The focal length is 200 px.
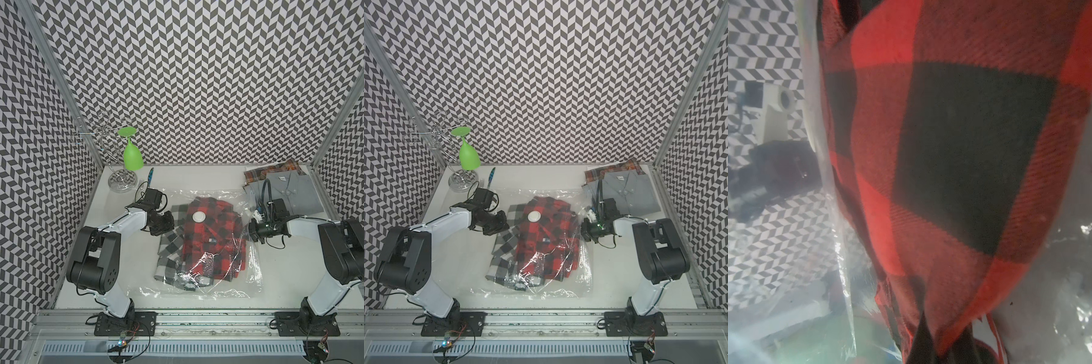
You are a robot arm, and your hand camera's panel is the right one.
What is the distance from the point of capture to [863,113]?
8.6cm

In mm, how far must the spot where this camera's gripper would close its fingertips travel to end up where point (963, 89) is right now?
85

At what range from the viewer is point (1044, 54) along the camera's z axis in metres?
0.04

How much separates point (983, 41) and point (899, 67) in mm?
27

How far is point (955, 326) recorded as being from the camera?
2.65 inches

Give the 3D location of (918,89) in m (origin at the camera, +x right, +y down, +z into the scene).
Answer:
(0.003, -0.026, 0.062)

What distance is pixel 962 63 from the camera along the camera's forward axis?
0.172ft

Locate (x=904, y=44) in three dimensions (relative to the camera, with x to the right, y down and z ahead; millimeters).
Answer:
(-2, -39, 63)

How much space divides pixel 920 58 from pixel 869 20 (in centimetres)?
2.9

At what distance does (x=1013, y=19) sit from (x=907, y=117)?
0.04m

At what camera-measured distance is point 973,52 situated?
5.0 cm

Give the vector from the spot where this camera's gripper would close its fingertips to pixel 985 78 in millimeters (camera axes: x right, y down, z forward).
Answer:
(10, -76, -43)

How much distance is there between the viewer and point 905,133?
71 mm

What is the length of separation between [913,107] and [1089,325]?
109mm

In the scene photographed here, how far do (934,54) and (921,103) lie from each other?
13 millimetres

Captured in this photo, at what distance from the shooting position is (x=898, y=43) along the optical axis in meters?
0.06

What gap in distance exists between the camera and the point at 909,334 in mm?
93

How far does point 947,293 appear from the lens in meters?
0.08

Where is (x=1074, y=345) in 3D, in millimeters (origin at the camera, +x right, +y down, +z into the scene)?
(76, 70, 89)
